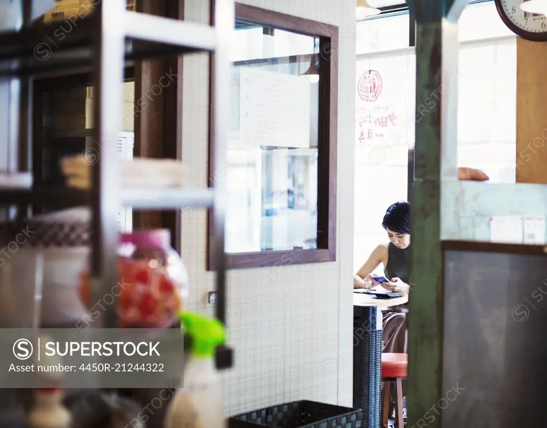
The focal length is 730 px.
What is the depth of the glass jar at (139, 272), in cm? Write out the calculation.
Opposite edges: (78, 280), (188, 280)
Real size ≈ 18.6 cm
Size in the image = 188 - 78 = 110 px
Depth = focal length × real size / size in the image = 730 × 18.6 / 110 = 123.4 cm
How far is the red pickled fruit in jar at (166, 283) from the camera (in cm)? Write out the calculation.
Opposite edges: (164, 275), (164, 290)
Real size ≈ 2.6 cm
Size in the image = 290 - 275 = 15 px
Depth = focal length × real size / size in the image = 730 × 2.6 / 15 = 126.5 cm
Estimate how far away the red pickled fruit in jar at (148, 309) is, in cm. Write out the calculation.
Opposite edges: (147, 298), (147, 317)
Real size ≈ 3.1 cm
Size in the image = 317 - 298 = 19 px
Depth = focal length × real size / size in the image = 730 × 3.1 / 19 = 119.1 cm
